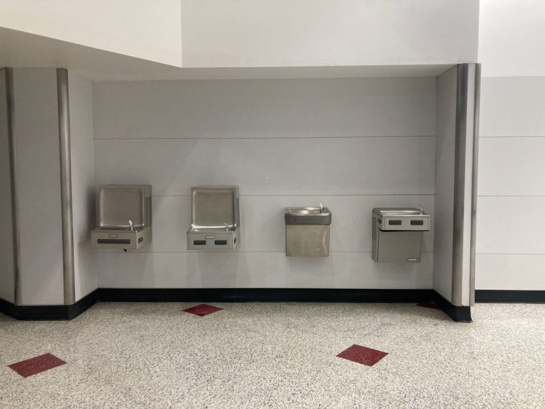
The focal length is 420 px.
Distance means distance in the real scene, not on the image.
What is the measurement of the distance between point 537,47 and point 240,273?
10.7ft

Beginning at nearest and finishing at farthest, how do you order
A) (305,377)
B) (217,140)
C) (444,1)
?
(305,377), (444,1), (217,140)

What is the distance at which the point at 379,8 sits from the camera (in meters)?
3.10

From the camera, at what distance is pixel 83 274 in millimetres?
3531

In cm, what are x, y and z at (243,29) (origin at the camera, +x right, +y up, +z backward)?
(-22, 132, -313)

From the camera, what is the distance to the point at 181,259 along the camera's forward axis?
3.80 m

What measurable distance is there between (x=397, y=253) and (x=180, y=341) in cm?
189

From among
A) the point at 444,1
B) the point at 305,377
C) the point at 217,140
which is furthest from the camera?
the point at 217,140

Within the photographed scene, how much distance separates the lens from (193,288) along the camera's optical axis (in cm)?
382

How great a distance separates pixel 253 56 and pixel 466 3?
5.34ft

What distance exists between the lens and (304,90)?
3.68m

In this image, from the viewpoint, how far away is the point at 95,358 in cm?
261

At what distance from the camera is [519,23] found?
360 centimetres

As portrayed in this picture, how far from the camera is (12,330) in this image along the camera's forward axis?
3.09 meters

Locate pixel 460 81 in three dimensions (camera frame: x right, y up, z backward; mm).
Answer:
(1419, 932, -3145)

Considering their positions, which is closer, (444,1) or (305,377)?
(305,377)

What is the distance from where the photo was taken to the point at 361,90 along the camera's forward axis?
366cm

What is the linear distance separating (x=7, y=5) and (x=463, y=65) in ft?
9.89

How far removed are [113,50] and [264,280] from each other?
2.23m

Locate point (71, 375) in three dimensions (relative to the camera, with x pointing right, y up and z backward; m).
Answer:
(-1.16, -0.98, -2.40)

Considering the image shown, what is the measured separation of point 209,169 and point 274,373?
196 centimetres

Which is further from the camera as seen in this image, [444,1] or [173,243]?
[173,243]

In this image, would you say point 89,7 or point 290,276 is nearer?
point 89,7
